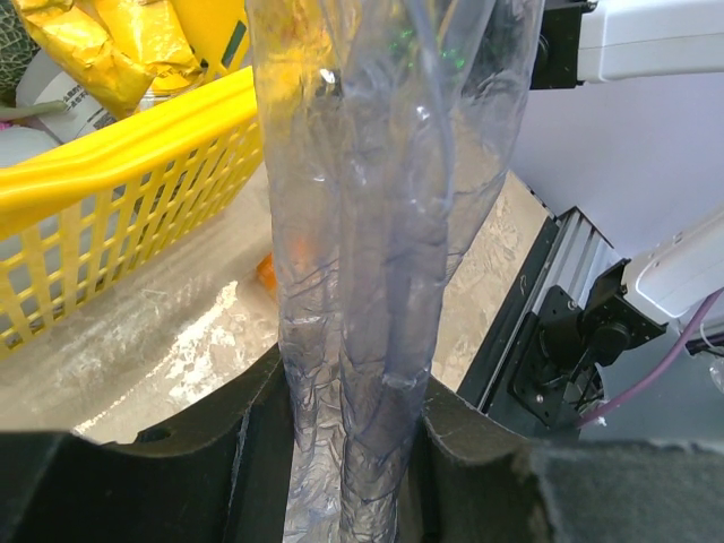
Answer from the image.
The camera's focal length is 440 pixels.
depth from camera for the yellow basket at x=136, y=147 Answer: 143 mm
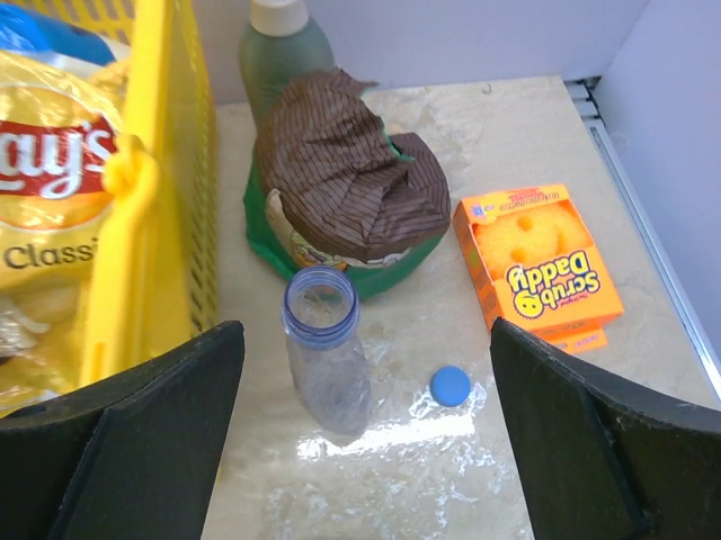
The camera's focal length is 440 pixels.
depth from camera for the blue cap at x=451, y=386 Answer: 366 mm
